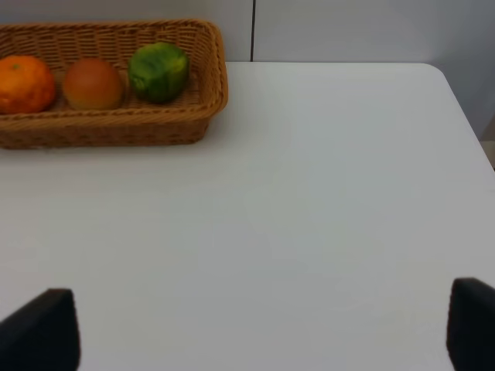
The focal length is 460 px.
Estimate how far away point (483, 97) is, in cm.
68.5
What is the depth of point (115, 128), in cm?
49.1
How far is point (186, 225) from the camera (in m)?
0.459
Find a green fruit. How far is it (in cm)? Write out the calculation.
Pixel: (158, 66)
Edge pixels: (158, 42), (158, 103)
Span in pixels = 103 - 42 = 61 px
Actual span ~ 6.6 cm
Depth = focal length * actual span / span in pixels = 460 * 6.6 / 61 = 49.8 cm
